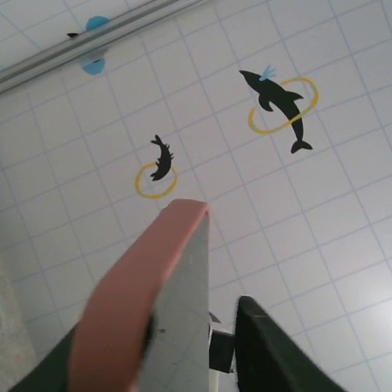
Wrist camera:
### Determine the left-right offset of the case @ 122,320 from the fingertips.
Left: 9 mm.

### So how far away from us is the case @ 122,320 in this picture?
61 mm.

